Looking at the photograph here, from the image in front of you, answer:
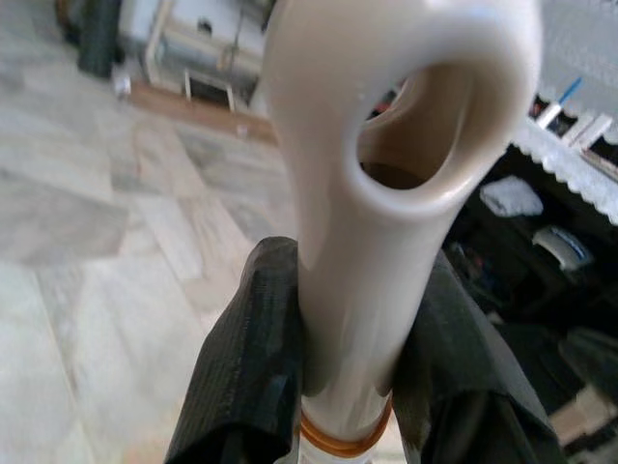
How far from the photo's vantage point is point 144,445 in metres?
0.752

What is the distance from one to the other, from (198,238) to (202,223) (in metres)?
0.077

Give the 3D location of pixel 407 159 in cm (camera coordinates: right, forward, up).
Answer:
(1.5, 6.5, 1.2)

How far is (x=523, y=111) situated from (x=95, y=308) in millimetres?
1007

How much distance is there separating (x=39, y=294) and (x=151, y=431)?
1.278ft

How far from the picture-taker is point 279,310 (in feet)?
0.209

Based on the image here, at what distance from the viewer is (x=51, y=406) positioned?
72.5 cm

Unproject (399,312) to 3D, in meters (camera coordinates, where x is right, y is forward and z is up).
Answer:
(0.013, 0.061, -0.013)

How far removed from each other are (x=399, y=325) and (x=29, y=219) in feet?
3.821

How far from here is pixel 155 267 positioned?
1067mm

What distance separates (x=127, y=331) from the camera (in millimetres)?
894

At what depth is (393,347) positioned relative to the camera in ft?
0.217

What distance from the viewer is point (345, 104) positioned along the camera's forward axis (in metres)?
0.057

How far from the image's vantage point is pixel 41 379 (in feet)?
2.454

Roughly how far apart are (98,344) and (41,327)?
0.386 feet

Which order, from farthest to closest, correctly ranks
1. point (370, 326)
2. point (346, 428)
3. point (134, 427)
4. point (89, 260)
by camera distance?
1. point (89, 260)
2. point (134, 427)
3. point (346, 428)
4. point (370, 326)

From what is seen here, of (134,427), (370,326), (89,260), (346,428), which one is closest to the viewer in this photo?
(370,326)

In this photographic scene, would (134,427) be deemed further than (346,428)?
Yes

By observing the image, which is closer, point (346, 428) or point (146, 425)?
point (346, 428)

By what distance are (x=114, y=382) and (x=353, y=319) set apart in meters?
0.904

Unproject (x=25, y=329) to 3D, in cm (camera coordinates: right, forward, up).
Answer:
(-58.8, 79.7, -20.1)

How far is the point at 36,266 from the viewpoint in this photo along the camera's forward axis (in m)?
0.898

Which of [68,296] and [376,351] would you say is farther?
[68,296]
